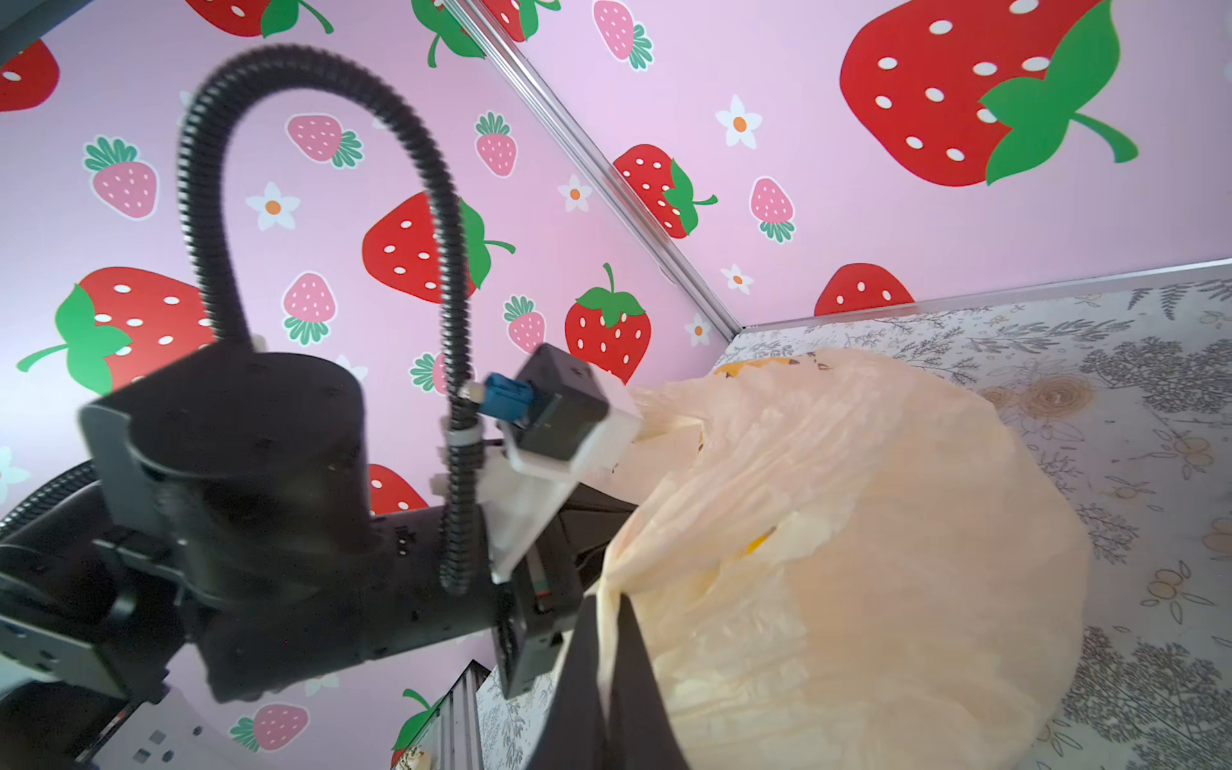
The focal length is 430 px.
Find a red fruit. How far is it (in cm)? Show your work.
Position in the image: (605, 322)
Endpoints: (576, 300), (648, 345)
Apparent size = sqrt((648 - 576)^2 + (345 - 300)^2) = 85 px
True size: about 15.7 cm
Distance = focal length * true size / apparent size = 430 * 15.7 / 85 = 79.4 cm
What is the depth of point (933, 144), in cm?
41.0
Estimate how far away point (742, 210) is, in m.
0.637
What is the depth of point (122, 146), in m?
0.558
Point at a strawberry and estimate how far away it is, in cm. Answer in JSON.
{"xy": [964, 81], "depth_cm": 36.1}
